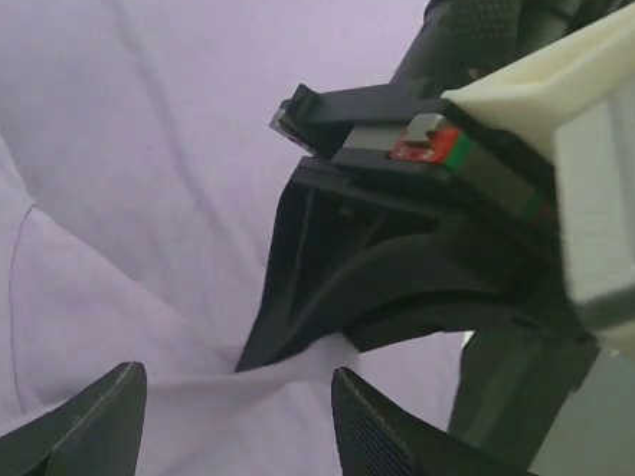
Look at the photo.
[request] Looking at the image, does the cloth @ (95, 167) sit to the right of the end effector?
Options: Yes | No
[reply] No
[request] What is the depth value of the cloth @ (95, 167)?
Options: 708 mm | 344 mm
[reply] 344 mm
